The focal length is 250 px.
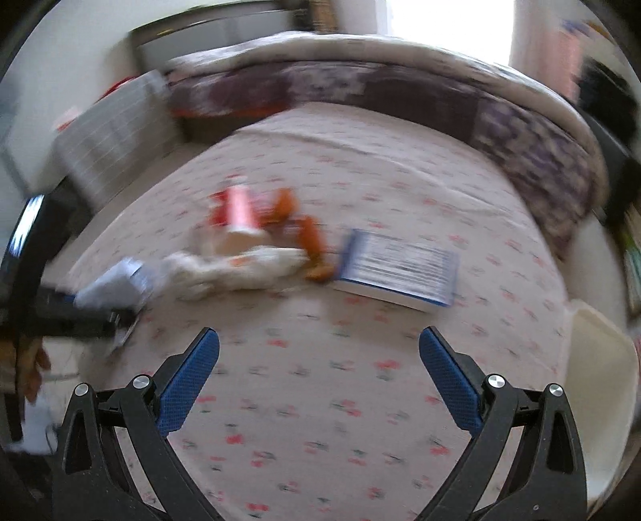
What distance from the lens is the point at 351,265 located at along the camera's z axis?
0.662 ft

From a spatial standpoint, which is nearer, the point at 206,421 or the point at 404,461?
the point at 404,461

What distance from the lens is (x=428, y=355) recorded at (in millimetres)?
96

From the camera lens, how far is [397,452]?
12.7cm

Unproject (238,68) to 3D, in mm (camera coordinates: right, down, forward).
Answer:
(-307, -724, 674)

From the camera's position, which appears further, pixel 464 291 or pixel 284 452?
pixel 464 291

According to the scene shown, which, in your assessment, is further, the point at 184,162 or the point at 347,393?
the point at 184,162

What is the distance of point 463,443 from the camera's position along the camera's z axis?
12.0cm

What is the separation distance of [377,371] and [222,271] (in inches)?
5.86

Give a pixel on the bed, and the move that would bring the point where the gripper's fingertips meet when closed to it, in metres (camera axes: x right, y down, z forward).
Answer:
[360,360], offset (0.029, 0.037, 0.043)

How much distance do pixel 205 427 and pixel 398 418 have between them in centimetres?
14.6

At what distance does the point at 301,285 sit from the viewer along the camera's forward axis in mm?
214

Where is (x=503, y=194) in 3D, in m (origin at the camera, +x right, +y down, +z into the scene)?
(0.252, -0.093, 0.263)

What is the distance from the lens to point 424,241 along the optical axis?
0.23m

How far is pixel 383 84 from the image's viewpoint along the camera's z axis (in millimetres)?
401

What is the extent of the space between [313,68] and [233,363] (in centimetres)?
65.0

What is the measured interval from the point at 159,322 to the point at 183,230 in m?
0.12

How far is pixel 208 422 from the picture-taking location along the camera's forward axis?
0.15m
